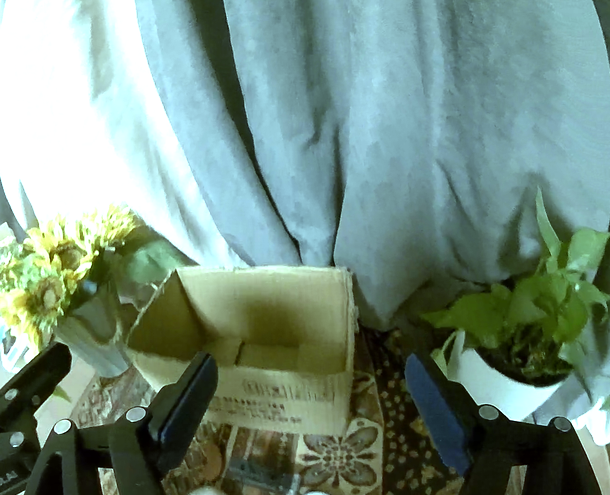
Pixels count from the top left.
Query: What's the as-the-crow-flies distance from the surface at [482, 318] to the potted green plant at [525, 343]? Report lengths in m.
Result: 0.089 m
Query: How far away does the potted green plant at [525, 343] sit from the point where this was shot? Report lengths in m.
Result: 0.214 m
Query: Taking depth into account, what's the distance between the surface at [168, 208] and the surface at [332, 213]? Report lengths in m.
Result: 0.236 m
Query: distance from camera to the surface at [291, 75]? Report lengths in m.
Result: 0.248 m
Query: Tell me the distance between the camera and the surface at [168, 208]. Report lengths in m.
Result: 0.379 m
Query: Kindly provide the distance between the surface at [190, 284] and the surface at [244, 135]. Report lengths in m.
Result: 0.209 m
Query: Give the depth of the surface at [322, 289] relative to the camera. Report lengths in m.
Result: 0.349 m
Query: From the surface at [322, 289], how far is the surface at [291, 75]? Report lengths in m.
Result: 0.248 m
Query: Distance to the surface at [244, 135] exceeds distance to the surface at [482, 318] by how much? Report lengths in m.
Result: 0.100 m
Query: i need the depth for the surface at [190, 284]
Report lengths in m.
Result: 0.370 m
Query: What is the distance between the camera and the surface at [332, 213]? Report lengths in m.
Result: 0.338 m
